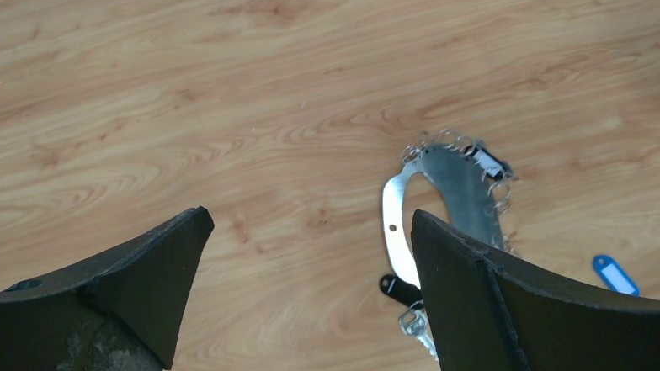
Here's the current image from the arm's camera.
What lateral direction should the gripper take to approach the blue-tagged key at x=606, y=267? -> right
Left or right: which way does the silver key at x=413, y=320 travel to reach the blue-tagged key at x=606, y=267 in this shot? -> right
